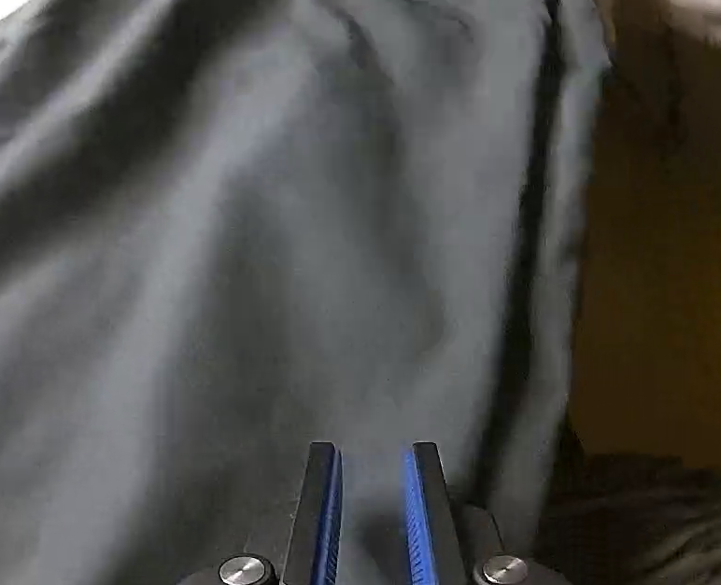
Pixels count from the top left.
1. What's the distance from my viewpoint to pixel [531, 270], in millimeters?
Approx. 159 mm
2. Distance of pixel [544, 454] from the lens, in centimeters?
Approx. 13.2 cm
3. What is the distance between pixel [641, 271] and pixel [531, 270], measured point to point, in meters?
Approx. 0.818 m
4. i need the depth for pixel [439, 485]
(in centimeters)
Approx. 9.8 cm
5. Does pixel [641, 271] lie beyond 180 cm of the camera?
No
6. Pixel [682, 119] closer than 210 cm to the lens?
Yes
